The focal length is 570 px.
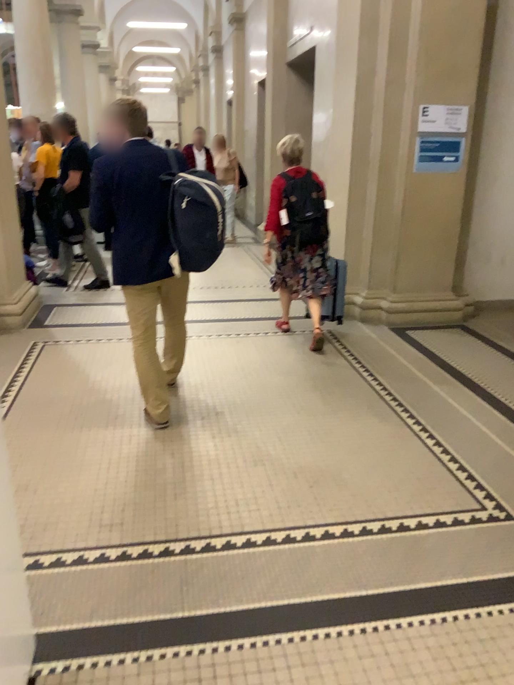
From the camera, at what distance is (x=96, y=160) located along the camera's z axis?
286 centimetres

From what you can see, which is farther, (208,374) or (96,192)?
(208,374)

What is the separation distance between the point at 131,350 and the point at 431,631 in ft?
9.04

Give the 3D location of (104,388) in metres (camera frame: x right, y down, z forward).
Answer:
(-0.99, 0.31, 3.68)

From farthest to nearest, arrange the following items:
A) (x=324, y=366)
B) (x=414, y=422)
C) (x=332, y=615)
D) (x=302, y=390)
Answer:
(x=324, y=366)
(x=302, y=390)
(x=414, y=422)
(x=332, y=615)

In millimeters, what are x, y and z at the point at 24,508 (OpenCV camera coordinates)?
(-999, 717, 2436)

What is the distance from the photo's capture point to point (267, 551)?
222cm

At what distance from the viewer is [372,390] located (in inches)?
146

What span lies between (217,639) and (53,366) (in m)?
2.68

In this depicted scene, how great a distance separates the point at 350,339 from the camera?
15.4ft

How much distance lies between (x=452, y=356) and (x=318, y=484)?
7.12 feet

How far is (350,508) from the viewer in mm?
2475

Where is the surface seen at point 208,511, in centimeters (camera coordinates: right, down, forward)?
(-21, 73, 245)

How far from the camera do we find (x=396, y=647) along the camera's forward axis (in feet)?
5.89

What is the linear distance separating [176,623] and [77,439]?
4.64ft

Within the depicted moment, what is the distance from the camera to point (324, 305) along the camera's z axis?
4.48 meters

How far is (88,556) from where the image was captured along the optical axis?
217cm

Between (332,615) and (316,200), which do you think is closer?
(332,615)

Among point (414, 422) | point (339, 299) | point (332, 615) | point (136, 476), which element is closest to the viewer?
point (332, 615)

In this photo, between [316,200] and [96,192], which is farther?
[316,200]

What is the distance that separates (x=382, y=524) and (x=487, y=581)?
45 centimetres

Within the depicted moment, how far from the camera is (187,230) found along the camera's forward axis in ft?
9.36

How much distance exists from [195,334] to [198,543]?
2643mm
